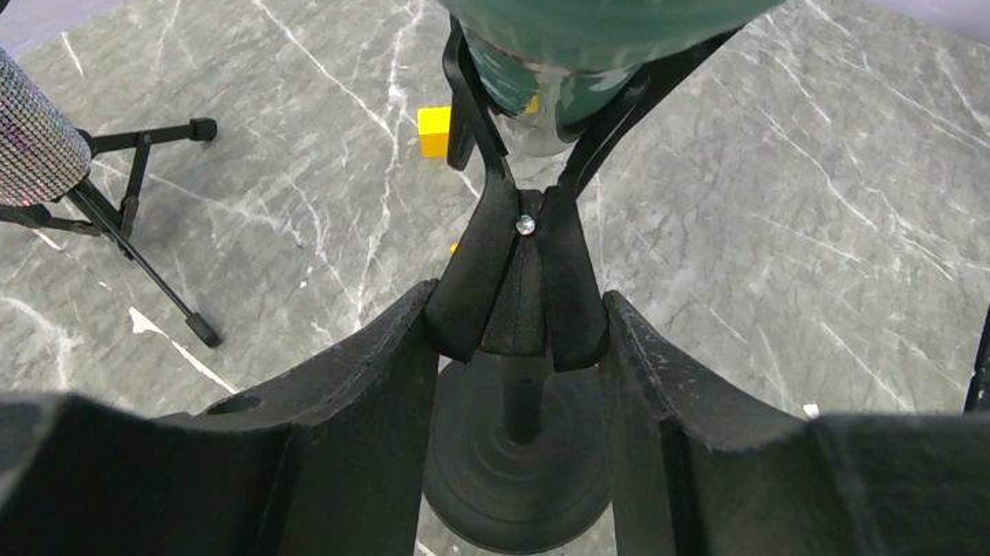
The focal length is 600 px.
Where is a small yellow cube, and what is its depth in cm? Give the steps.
Location: (434, 117)
Opposite edges: (433, 107), (433, 157)
Span in the image = 157 - 107 = 50 px
Real span: about 3.4 cm
Distance from the camera = focal length * real span / span in the image = 600 * 3.4 / 50 = 40.8 cm
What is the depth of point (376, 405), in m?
0.091
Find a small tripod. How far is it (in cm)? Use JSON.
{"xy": [110, 223], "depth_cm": 32.2}
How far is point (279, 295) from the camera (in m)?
0.355
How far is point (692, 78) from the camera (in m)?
0.489
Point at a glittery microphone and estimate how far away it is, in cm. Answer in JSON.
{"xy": [29, 157], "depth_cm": 21.7}
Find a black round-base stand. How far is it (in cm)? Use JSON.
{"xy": [514, 472], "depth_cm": 28.7}
